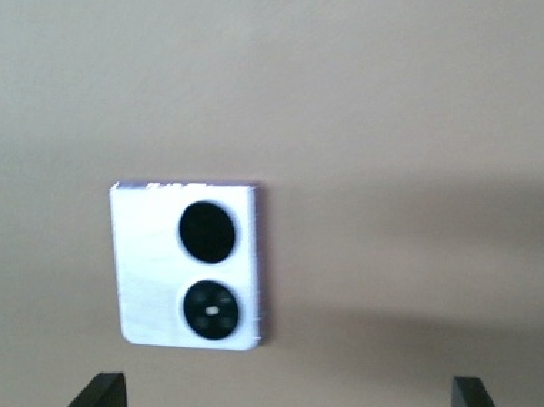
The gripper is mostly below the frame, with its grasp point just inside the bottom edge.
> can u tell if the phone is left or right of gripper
Left
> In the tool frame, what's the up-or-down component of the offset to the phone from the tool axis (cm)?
Up: 0.7 cm
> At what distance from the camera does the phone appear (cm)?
Roughly 28.3 cm
